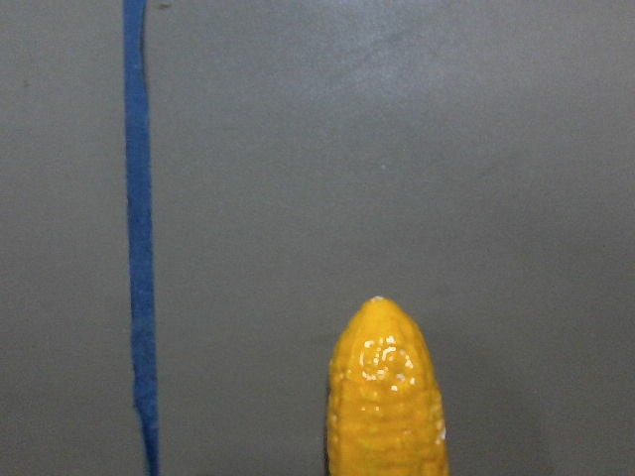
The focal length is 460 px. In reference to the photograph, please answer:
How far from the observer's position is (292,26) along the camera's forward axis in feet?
0.590

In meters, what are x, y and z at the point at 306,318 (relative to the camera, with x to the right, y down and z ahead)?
(-0.005, 0.032, 0.179)

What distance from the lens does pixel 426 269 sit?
0.579 feet

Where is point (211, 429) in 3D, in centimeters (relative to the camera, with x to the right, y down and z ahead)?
(-4.2, 7.6, 18.1)

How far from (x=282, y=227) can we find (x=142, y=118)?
0.233ft

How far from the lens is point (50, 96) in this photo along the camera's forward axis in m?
0.185

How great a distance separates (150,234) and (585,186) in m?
0.169

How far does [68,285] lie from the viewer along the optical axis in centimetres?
18.4

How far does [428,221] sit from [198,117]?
99mm

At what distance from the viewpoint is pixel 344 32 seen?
0.179 metres

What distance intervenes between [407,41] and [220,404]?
159 millimetres

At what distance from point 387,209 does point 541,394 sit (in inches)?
3.59

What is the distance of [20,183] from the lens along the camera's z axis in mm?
185

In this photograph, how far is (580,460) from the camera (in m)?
0.173

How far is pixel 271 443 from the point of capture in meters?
0.179

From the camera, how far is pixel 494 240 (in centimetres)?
17.5

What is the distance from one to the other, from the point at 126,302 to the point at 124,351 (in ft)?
0.064

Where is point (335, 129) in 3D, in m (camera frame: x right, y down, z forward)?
(0.007, -0.042, 0.179)
